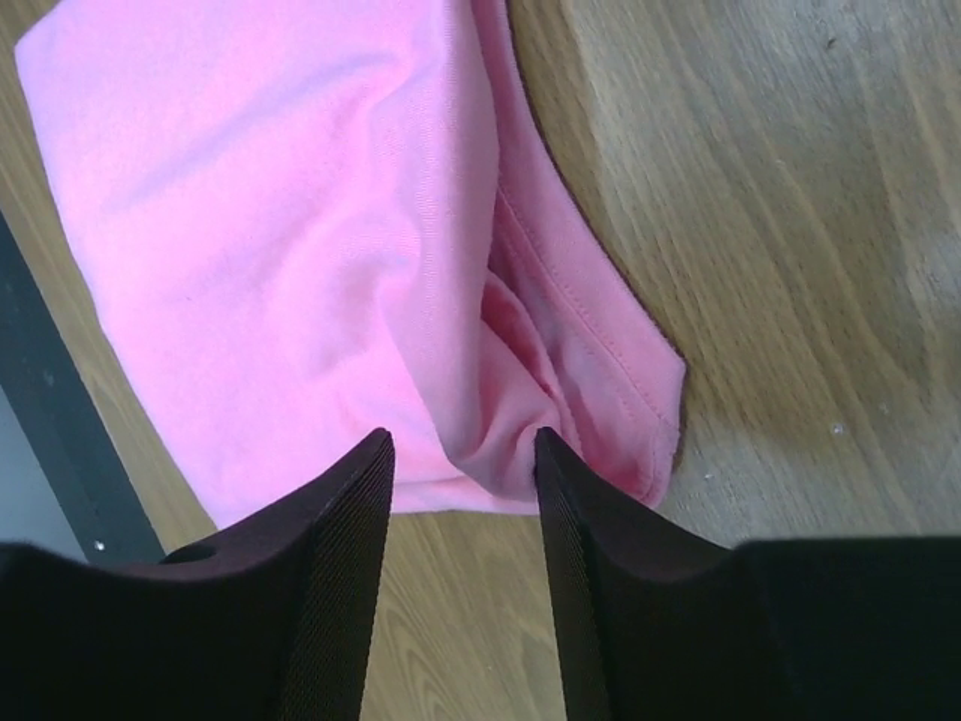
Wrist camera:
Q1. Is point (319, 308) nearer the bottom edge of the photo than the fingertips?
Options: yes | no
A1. no

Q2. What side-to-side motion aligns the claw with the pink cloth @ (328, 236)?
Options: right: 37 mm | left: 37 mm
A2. left: 37 mm

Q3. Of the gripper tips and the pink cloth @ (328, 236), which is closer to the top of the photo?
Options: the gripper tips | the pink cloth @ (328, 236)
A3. the pink cloth @ (328, 236)

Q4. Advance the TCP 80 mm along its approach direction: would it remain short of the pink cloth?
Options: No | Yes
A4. No

